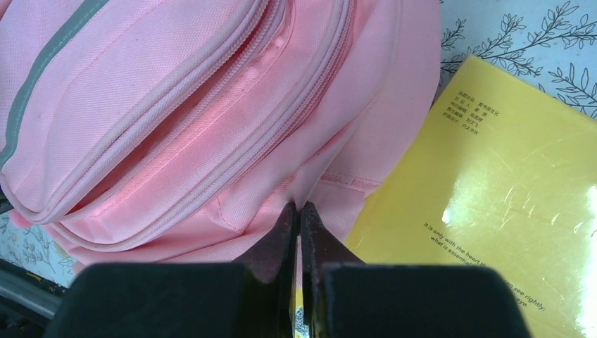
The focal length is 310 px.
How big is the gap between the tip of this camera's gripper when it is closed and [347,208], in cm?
2.6

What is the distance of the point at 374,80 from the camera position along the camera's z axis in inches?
5.01

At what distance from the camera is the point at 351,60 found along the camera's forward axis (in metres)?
0.129

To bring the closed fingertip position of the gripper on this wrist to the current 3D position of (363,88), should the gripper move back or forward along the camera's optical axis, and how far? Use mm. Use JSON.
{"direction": "back", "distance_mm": 22}

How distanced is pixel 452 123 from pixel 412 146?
0.023 meters

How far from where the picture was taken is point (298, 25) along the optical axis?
0.128 meters

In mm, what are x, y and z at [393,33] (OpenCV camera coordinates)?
(38, -58, 127)

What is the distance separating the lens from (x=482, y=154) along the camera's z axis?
0.512 feet

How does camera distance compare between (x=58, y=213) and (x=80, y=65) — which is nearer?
(x=80, y=65)

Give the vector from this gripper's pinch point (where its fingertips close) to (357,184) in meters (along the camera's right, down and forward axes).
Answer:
(0.029, -0.012, 0.006)

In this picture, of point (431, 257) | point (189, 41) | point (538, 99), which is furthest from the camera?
point (431, 257)

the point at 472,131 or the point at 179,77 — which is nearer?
the point at 179,77

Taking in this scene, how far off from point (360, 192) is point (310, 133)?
1.80 inches

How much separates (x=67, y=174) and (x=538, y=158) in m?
0.230

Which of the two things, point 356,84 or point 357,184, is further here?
point 357,184

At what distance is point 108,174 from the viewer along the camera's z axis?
0.156 m

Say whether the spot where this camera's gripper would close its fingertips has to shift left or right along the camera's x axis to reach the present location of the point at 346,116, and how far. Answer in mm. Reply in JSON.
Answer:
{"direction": "right", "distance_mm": 20}

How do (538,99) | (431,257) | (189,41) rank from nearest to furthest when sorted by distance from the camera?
(189,41) → (538,99) → (431,257)

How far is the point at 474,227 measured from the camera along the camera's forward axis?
0.161 metres

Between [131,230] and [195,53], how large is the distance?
0.119m

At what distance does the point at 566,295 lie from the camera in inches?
5.86

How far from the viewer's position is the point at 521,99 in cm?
14.8

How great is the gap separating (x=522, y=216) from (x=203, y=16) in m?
0.174

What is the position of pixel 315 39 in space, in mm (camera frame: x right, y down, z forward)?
(6, -55, 127)

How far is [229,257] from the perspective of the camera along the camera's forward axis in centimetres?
17.2

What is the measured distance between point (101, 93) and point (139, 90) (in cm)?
2.0

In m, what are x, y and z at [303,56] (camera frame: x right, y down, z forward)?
(0.001, -0.049, 0.128)
